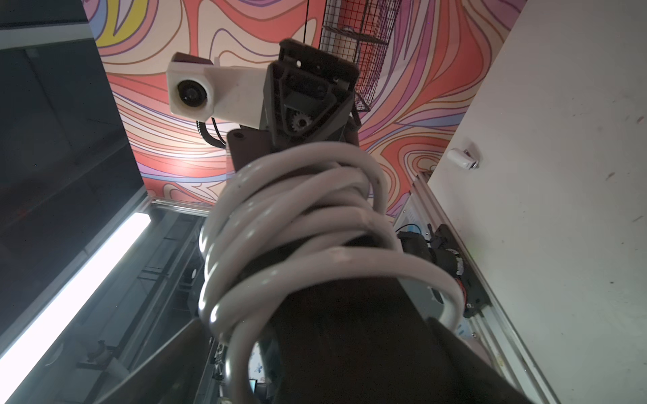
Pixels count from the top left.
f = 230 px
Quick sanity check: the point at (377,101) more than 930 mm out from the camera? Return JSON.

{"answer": false}

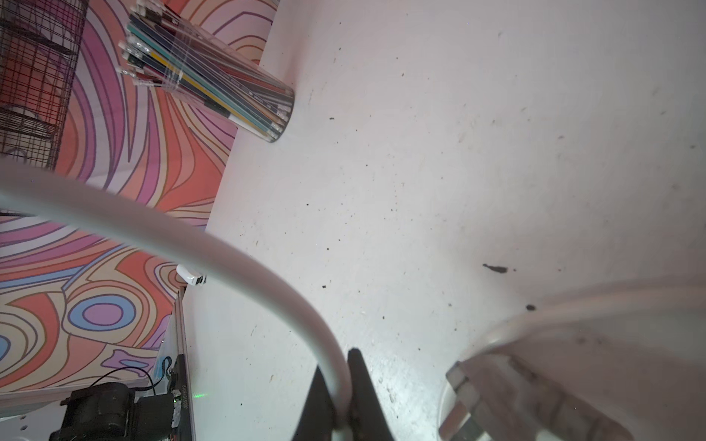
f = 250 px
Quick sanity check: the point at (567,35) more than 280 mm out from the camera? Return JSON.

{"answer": false}

